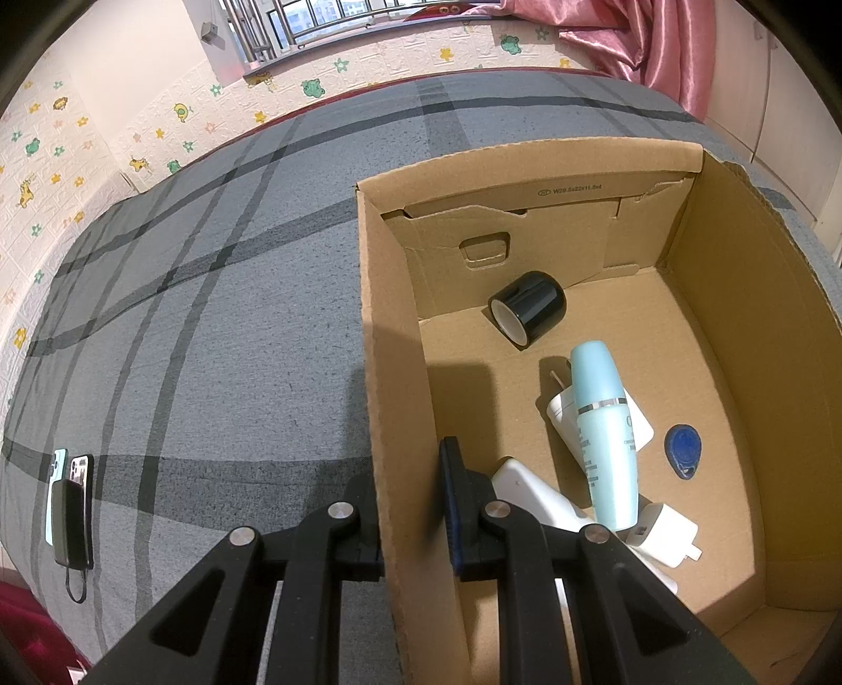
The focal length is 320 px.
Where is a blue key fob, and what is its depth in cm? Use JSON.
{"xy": [683, 451], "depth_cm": 13.9}
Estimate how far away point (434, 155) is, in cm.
35.1
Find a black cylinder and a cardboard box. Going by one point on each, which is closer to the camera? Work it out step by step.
Black cylinder: at (529, 307), depth ≈ 17.5 cm
Cardboard box: at (392, 369), depth ≈ 10.4 cm
Depths: 10.4 < 17.5
Closer to the camera: cardboard box
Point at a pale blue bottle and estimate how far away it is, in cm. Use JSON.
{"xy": [603, 437], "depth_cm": 11.8}
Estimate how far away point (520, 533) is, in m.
0.067
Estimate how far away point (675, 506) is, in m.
0.130
